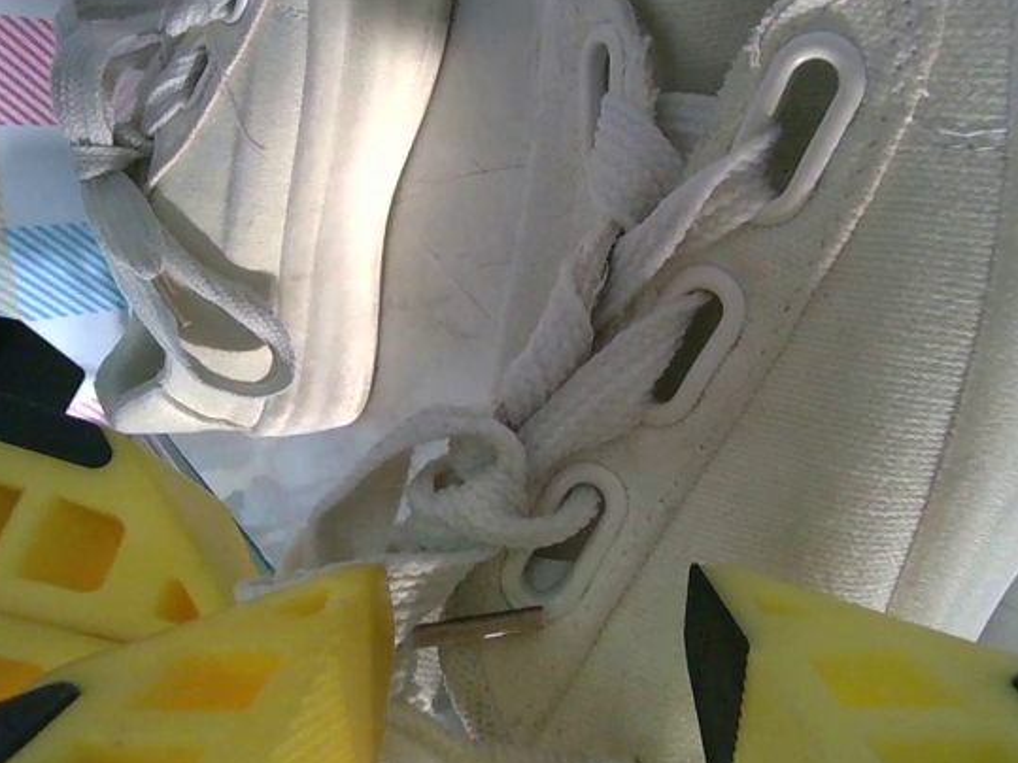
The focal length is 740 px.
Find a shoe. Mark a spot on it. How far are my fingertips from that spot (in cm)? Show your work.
Where the fingertips would meet: at (539, 603), depth ≈ 9.3 cm
Shoe: at (240, 112), depth ≈ 22.0 cm
Forward = object depth − fingertip depth = 22.0 − 9.3 = 12.7 cm
Right of the fingertips ≈ -8.7 cm
Down from the fingertips ≈ -9.8 cm
Distance = √(forward² + right² + down²) = √(12.7² + (-8.7)² + (-9.8)²) = 18.2 cm
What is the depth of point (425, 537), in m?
0.10
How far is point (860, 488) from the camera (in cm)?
9.4
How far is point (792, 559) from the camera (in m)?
0.10
